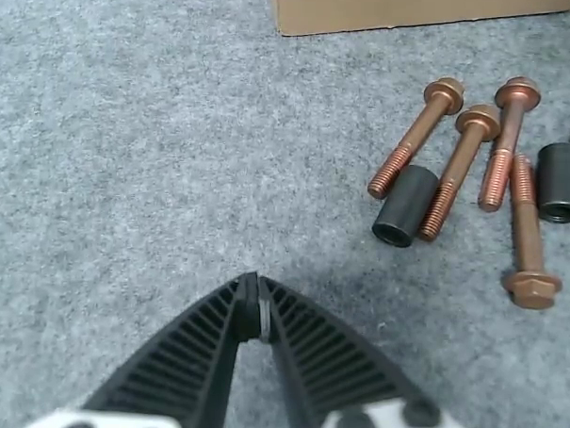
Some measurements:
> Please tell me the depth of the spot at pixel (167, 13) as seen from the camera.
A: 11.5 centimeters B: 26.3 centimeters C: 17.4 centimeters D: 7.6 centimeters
B: 26.3 centimeters
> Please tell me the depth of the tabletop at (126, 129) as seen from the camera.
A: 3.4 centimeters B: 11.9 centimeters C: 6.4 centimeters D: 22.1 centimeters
D: 22.1 centimeters
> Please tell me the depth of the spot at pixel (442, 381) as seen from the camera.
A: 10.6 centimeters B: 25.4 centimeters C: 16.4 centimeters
C: 16.4 centimeters
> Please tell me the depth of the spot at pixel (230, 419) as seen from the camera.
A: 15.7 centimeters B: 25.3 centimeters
A: 15.7 centimeters
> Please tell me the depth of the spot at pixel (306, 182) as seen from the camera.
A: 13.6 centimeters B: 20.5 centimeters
B: 20.5 centimeters
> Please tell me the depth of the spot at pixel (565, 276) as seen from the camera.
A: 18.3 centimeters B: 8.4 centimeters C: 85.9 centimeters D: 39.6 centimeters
A: 18.3 centimeters
